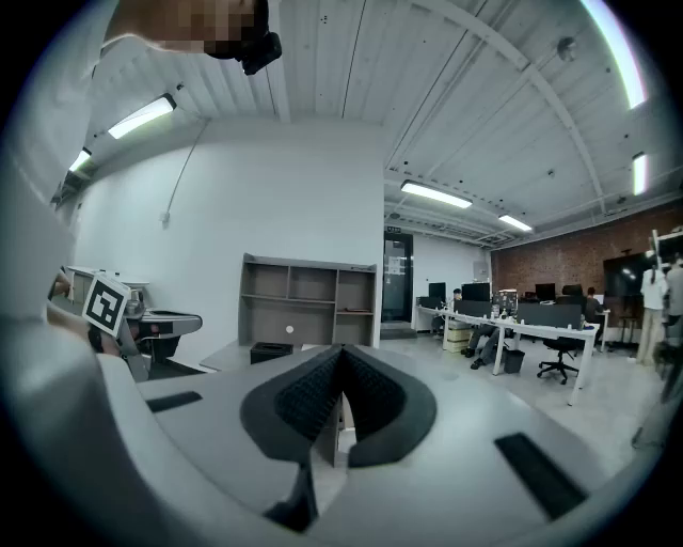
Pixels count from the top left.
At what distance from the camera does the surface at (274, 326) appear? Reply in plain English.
From where the picture was taken, the surface at (274, 326) is about 1.032m away.

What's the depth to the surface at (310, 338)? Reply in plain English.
From the lens, the surface at (310, 338) is about 1.060m away.

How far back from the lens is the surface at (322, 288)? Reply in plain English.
The camera's distance to the surface at (322, 288) comes out to 1.114m.

